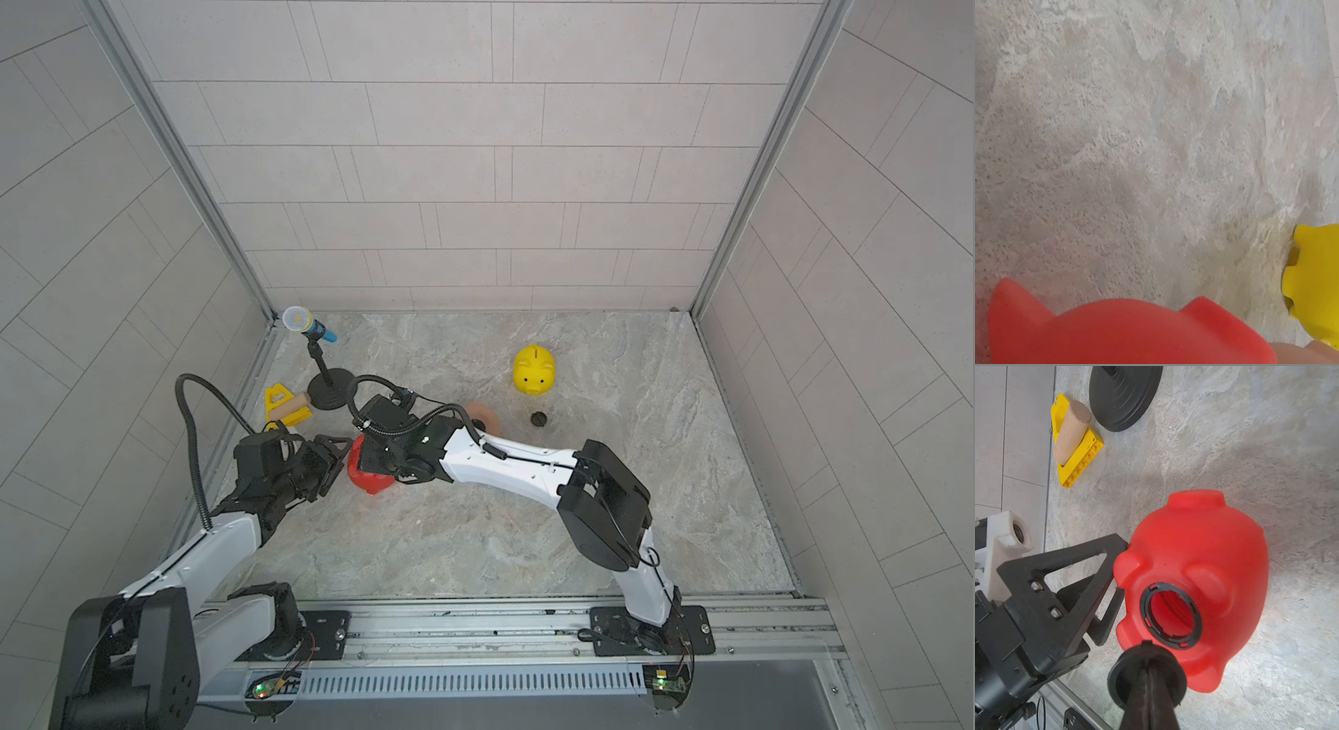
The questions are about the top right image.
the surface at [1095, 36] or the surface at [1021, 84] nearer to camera The surface at [1021, 84] is the nearer one.
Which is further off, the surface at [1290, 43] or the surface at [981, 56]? Farther: the surface at [1290, 43]
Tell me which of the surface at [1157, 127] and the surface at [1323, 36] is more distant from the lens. The surface at [1323, 36] sits farther back.
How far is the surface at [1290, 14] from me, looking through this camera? Its depth is about 16.3 inches.
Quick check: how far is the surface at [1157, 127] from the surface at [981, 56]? Around 4.3 inches, point to point.
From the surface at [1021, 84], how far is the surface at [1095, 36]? roughly 1.8 inches
